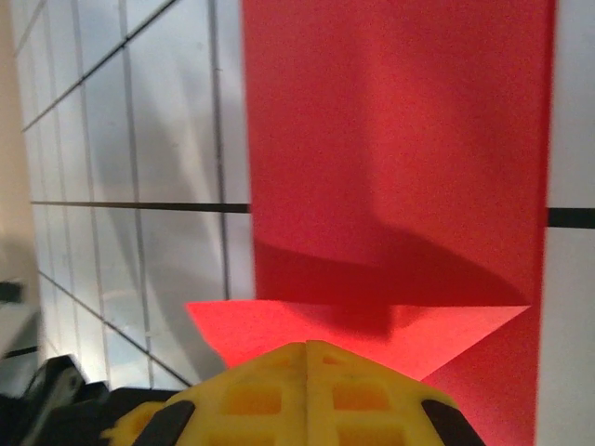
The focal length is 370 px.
Question: If you measured straight from point (247, 150) to point (536, 13) with a ruler, what would you get (cm)?
Answer: 10.0 centimetres

Question: So which is further, point (563, 177) or point (72, 201)?
Answer: point (72, 201)

Question: What's the camera's distance to point (266, 97) (cm)?
Answer: 13.4 centimetres

